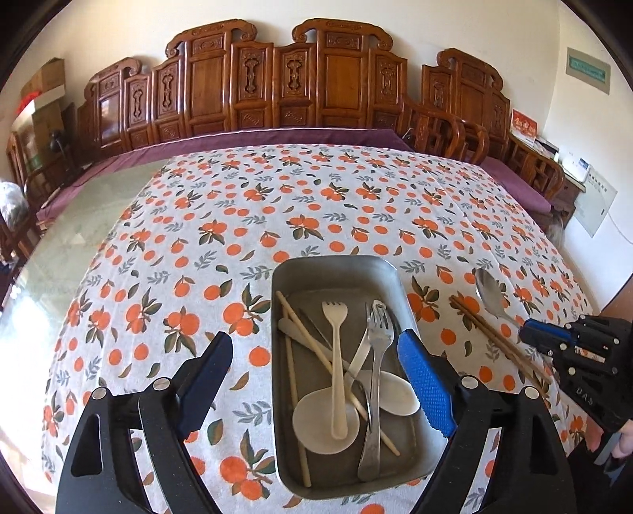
### Determine the distance from point (159, 262) to point (401, 89).
A. 659 mm B. 1378 mm C. 2884 mm
B

### What is the depth separation between point (334, 460) and point (261, 329), the farther of the two?
A. 181 mm B. 805 mm C. 382 mm D. 86 mm
D

### What's the straight distance from point (456, 319) over to point (301, 175)?
A. 391 mm B. 221 mm
A

### Roughly how far is point (334, 460) from point (261, 329) in the actual scene?
A. 149 mm B. 302 mm
A

